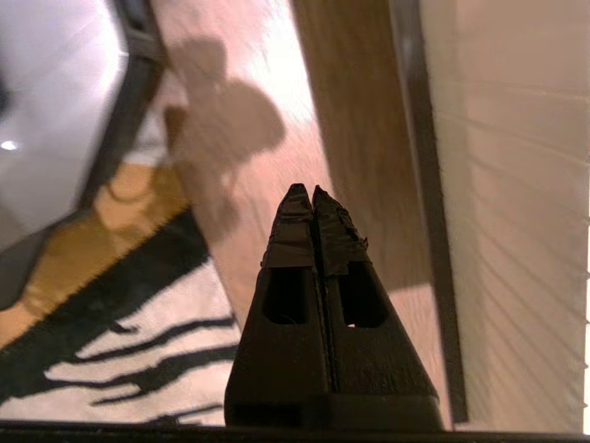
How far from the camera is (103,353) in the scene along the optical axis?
62.8 cm

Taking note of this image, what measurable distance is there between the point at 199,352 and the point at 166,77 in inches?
16.85

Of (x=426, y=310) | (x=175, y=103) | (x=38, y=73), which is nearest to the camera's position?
(x=38, y=73)

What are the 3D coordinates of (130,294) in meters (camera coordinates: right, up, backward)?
(-0.256, -0.113, -0.594)

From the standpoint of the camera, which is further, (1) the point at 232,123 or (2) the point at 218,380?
(2) the point at 218,380

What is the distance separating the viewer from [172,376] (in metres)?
0.653

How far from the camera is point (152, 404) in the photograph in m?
0.671

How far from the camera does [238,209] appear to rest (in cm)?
56.2

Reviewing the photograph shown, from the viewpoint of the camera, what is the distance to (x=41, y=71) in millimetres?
298

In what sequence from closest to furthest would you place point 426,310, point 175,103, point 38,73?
point 38,73, point 175,103, point 426,310

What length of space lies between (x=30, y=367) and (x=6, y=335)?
0.069 meters

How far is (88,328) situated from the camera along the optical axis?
60.9 cm

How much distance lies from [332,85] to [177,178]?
0.242m

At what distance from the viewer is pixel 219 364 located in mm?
652

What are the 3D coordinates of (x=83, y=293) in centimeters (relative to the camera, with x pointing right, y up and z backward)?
(-32.8, -11.1, -58.7)

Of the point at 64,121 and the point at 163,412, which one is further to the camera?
the point at 163,412

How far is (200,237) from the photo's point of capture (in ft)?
1.873

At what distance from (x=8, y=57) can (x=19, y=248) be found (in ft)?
0.586

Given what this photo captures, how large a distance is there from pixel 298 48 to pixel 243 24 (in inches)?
2.89

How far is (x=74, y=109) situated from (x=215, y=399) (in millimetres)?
546

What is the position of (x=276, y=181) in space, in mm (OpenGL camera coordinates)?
(-27, 57, -551)

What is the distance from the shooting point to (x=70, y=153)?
32.3 cm

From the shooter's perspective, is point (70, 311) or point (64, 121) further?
point (70, 311)
